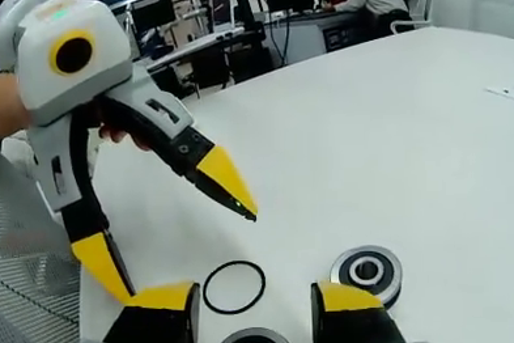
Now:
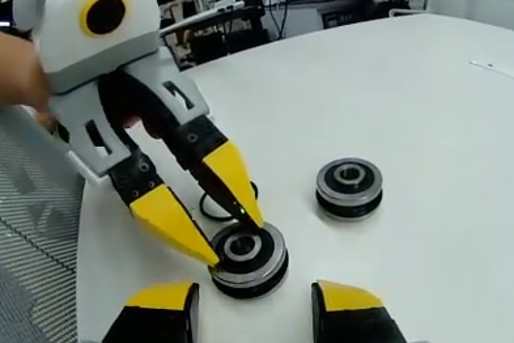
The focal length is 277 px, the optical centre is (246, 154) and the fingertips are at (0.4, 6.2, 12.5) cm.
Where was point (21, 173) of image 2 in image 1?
[14, 228]
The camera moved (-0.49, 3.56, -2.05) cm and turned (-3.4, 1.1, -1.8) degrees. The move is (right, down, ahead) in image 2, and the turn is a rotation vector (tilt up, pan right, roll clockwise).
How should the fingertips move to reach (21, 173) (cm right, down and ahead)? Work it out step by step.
Match in image 1: (14, 228)
Lens distortion: too large to triangulate
Depth: about 20.6 cm
Right of the camera: about -22.2 cm
Down from the camera: about 1.9 cm
From the fingertips = (right, down, depth) - fingertips = (-22.2, 1.9, 20.6) - (0.4, 6.2, 12.5) = (-22.6, -4.3, 8.1) cm
Between the fingers? no
